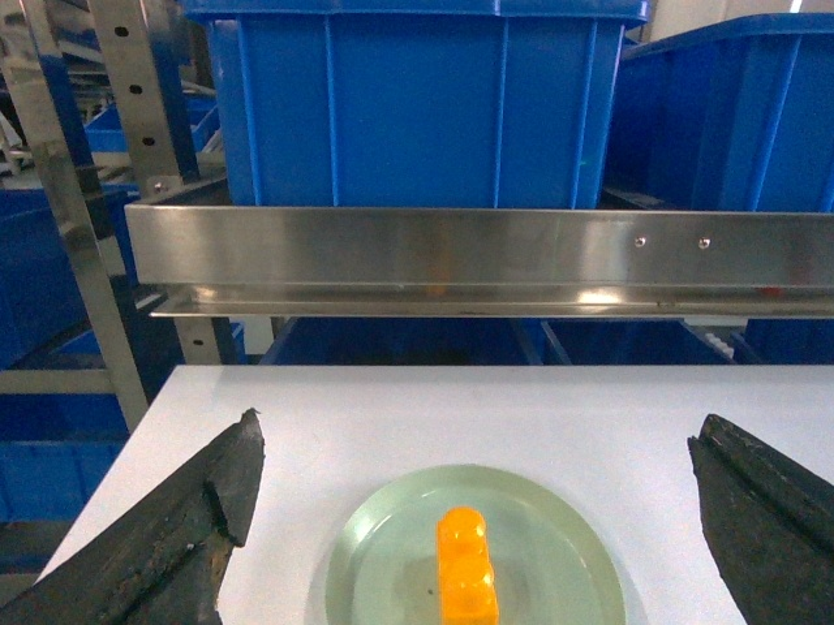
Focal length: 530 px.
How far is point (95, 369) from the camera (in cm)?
66.0
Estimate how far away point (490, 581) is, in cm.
29.3
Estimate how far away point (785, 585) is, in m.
0.08
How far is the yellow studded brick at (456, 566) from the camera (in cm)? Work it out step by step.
Physical size: about 3.2 cm
Edges: (436, 568), (492, 564)
Apparent size = sqrt((492 - 436)^2 + (568 - 564)^2) = 56 px
Distance from the camera = focal length * physical size / apparent size = 530 * 3.2 / 56 = 30.3 cm
